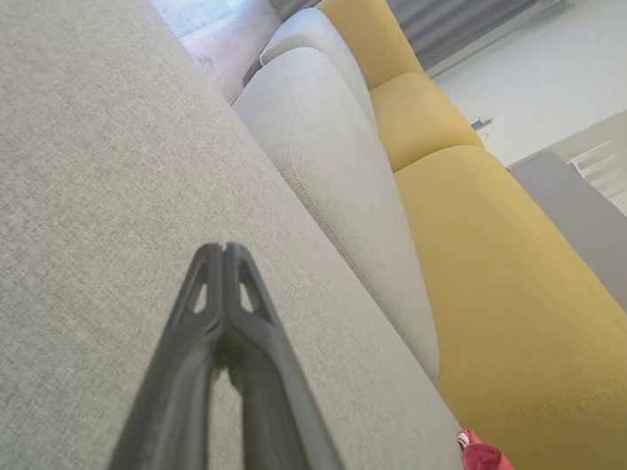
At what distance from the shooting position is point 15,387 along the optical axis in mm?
130

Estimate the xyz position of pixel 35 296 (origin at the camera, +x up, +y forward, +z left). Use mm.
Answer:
(-24, 149, 105)

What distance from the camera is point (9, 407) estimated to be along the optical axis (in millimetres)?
126

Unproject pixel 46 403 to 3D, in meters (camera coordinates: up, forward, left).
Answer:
(-0.060, 0.138, 0.093)

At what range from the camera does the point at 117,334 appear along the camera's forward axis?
175 mm

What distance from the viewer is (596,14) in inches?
90.88

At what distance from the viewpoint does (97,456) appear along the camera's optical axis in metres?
0.15

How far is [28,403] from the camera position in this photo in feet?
0.43

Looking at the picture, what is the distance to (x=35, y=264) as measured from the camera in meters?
0.15

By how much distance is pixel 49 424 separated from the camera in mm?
136

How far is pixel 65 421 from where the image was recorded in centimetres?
14.2

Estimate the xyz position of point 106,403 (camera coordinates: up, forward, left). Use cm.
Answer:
(-6.7, 16.0, 8.1)
